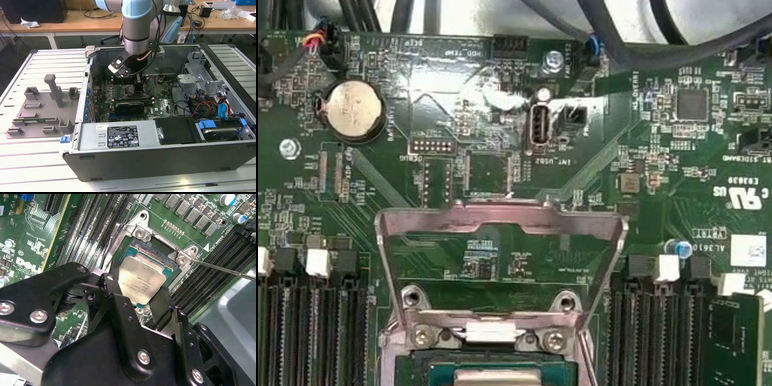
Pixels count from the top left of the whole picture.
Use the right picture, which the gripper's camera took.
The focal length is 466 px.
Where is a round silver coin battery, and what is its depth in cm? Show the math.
Pixel: (355, 111)
Edges: (332, 88), (378, 133)
Size in the image = √((378 - 332)² + (133 - 88)²) = 64 px
Physical size ≈ 2.3 cm
Distance from the camera = focal length · physical size / size in the image = 466 · 2.3 / 64 = 16.7 cm
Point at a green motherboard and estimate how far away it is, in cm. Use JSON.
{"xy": [484, 188], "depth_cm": 17.0}
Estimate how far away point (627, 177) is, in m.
0.169
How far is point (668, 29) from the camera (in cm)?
17.5
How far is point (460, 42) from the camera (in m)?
0.171
